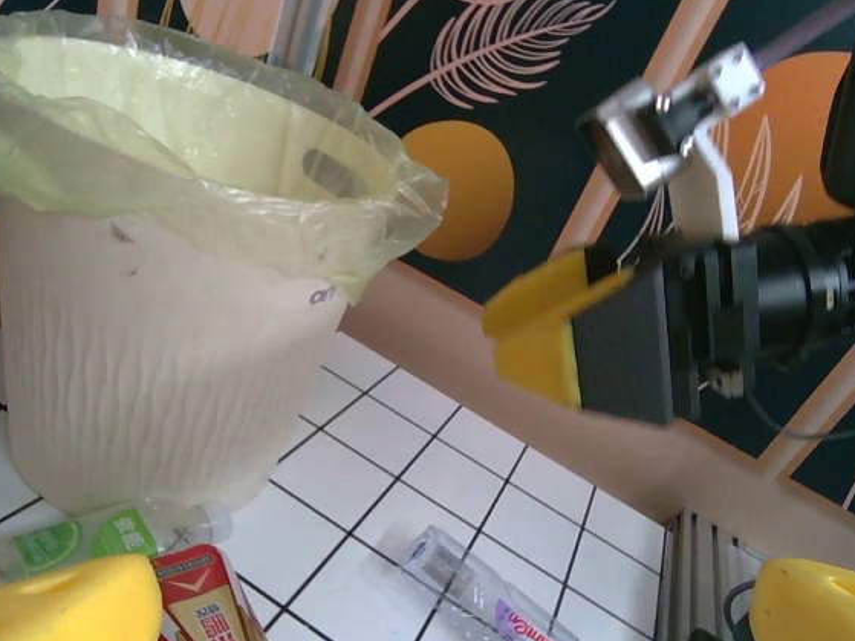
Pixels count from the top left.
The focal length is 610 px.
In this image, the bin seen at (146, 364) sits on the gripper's left.
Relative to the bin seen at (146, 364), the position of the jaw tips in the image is lower.
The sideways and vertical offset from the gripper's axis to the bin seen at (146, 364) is 19 centimeters to the left and 10 centimeters down.
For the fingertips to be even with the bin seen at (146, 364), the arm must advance 27 centimeters.
